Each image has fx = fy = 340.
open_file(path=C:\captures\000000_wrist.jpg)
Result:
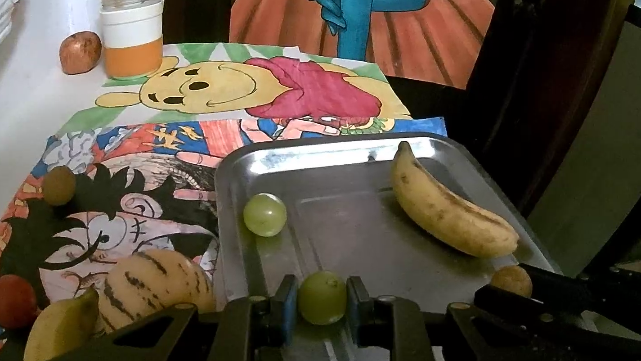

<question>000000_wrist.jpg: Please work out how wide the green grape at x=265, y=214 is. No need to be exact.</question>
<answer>3 cm.</answer>
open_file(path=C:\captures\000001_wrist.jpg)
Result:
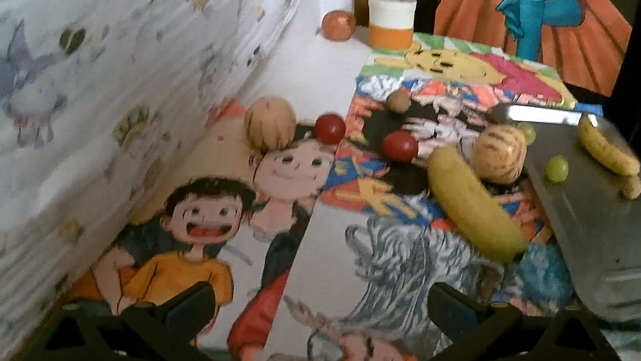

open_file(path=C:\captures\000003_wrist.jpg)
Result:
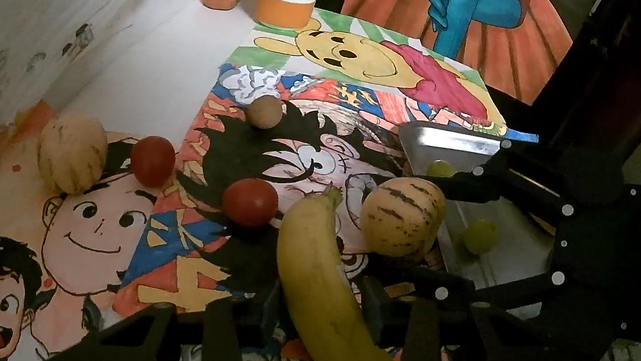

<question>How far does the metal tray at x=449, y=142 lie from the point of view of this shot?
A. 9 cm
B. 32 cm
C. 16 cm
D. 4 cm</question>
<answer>B</answer>
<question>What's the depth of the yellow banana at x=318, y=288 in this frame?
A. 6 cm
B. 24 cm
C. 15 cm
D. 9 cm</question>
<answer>C</answer>
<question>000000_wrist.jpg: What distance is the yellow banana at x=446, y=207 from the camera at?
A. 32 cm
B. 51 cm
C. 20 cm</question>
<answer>C</answer>
